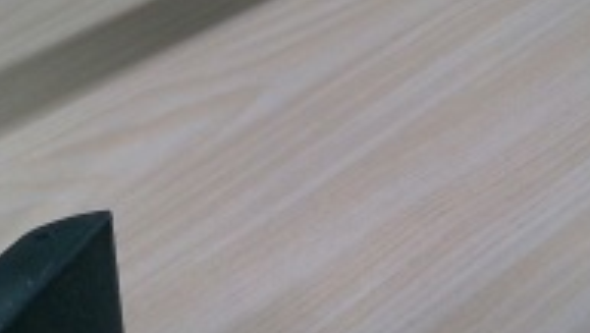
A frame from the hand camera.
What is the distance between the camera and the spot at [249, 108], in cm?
24.4 cm.
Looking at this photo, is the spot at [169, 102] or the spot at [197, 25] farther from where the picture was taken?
The spot at [197, 25].
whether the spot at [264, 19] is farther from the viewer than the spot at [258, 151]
Yes.
